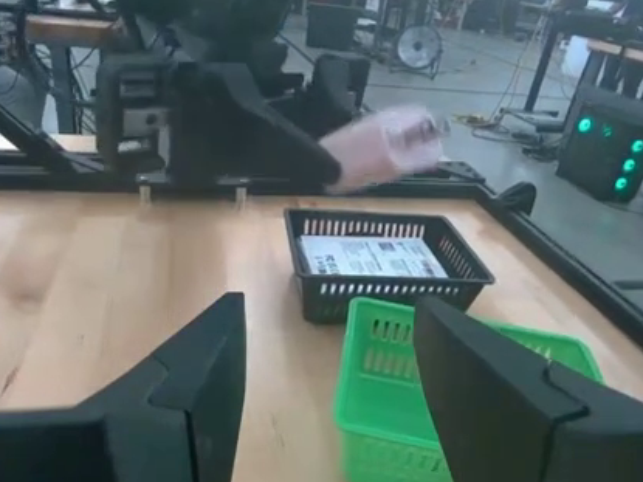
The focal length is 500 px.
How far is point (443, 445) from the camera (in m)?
0.092
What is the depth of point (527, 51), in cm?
466.6
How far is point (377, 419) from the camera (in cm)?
32.1
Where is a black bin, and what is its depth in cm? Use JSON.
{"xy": [388, 258], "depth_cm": 43.0}
